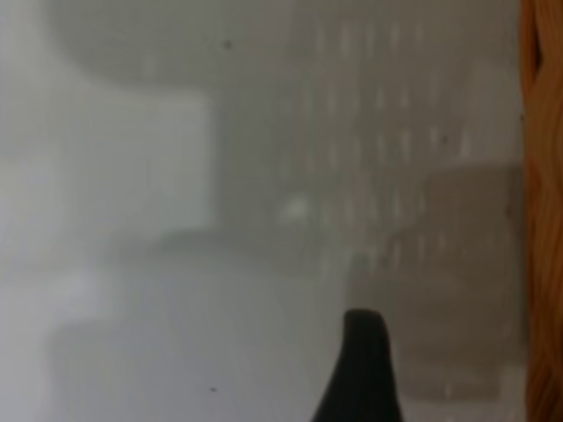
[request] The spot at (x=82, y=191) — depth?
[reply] 15 centimetres
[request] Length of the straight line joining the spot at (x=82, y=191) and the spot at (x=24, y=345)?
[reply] 4 centimetres
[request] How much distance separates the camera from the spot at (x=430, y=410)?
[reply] 16 centimetres
